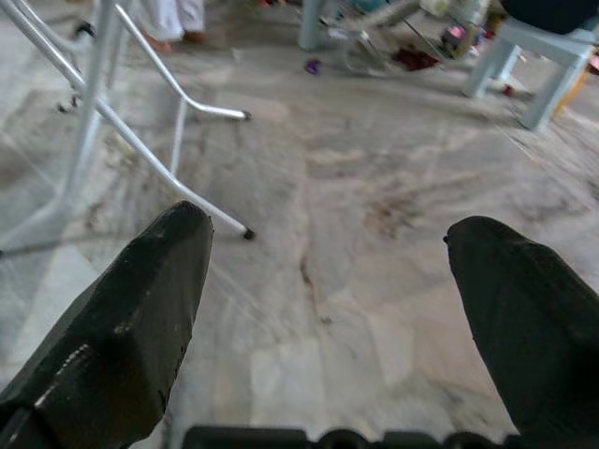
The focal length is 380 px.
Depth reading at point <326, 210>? 103.3 cm
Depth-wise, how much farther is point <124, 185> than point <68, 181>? 22.3 cm
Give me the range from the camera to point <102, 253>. 90.4 cm
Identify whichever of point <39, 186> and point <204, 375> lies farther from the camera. point <39, 186>
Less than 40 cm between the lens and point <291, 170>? nope
